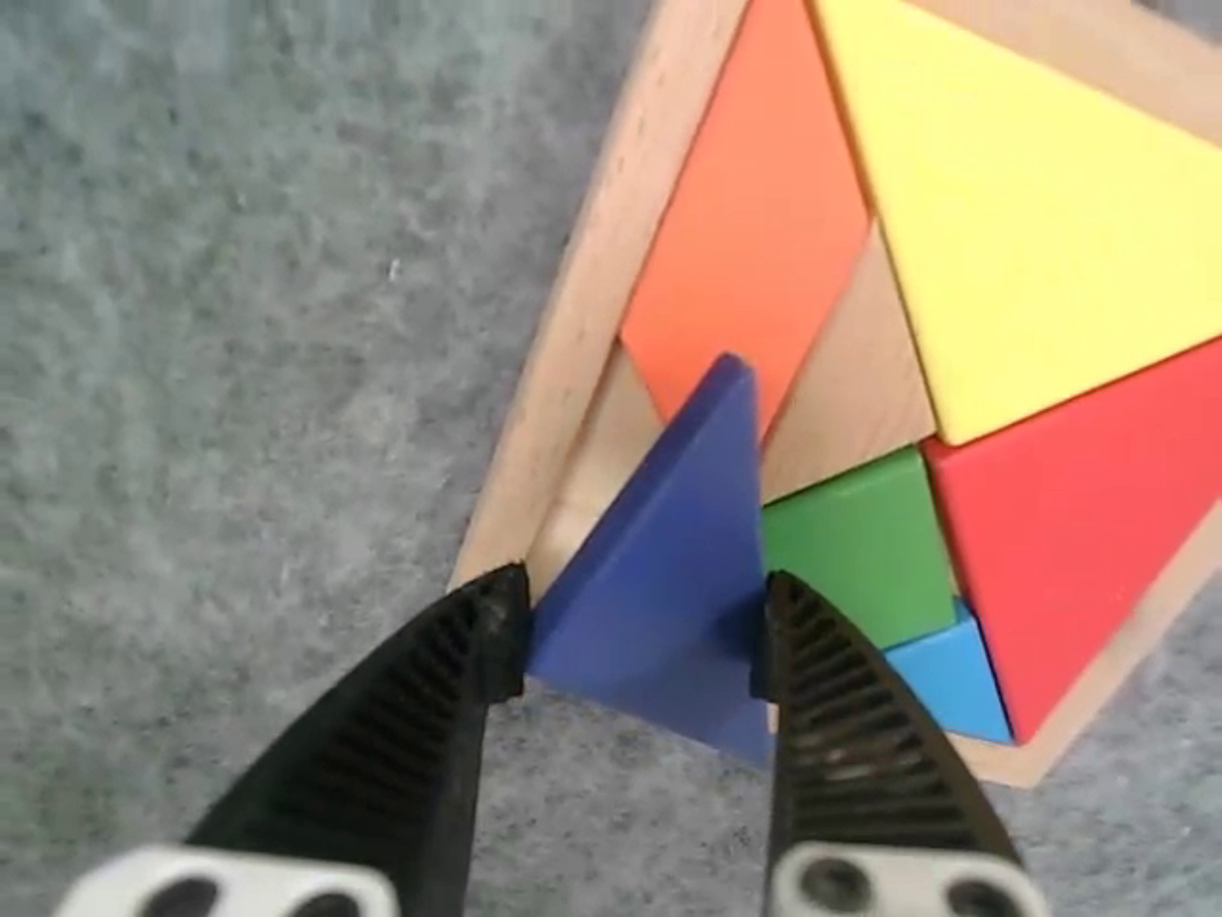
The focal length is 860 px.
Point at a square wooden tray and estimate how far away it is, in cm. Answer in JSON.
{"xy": [575, 287], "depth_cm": 11.7}
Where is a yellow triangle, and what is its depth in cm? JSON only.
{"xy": [1022, 191], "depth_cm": 11.9}
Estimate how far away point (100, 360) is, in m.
0.119
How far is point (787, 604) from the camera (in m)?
0.115
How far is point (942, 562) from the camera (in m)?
0.150
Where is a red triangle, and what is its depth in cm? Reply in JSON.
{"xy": [1070, 505], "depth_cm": 14.6}
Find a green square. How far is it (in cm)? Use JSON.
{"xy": [860, 545], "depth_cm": 14.6}
